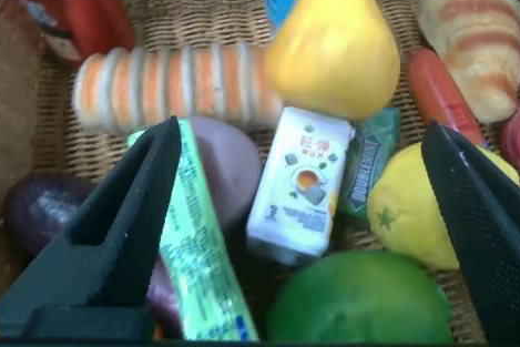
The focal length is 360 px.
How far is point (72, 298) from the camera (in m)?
0.065
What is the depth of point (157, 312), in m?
0.164
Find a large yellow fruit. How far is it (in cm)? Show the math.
Location: (334, 52)
Edge pixels: (290, 15), (398, 73)
Size in the image = √((398 − 290)² + (73 − 15)²) = 123 px
Actual size ≈ 6.4 cm
Depth = focal length × actual size / size in the image = 360 × 6.4 / 123 = 18.7 cm
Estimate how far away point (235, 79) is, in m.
0.220
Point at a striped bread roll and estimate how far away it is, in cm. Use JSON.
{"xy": [469, 14], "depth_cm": 24.1}
